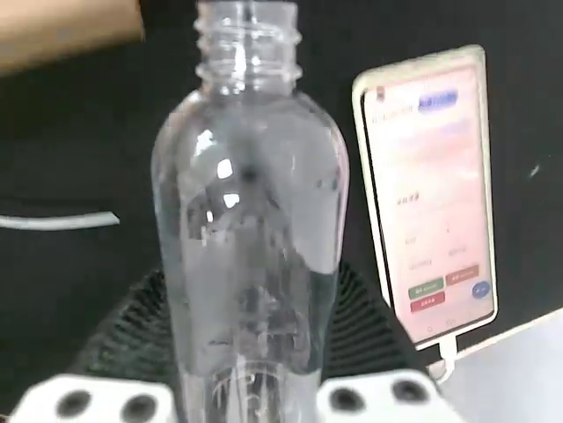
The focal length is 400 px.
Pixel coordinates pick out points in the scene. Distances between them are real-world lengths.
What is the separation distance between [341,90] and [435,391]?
0.17 m

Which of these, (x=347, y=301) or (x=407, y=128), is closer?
(x=347, y=301)

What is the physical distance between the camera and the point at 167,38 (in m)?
0.19

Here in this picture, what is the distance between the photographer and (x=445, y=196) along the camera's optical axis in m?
0.24

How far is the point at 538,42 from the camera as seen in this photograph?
23.3 cm

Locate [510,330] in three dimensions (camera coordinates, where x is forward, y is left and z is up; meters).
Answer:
(0.276, -0.161, -0.084)

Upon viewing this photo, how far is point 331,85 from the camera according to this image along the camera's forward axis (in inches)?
8.36

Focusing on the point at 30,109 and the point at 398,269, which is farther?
the point at 398,269

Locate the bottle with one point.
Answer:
(252,211)

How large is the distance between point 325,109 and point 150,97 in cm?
9.0

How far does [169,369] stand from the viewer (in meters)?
0.09

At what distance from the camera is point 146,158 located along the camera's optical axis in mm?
198

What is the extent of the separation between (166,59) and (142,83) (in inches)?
0.63

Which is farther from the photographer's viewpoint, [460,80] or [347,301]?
[460,80]

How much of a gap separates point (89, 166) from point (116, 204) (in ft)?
0.07

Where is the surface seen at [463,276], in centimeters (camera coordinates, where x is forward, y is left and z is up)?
(25.1, -11.6, -4.3)

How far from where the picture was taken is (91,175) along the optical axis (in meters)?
0.19

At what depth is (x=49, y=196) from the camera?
0.627 ft
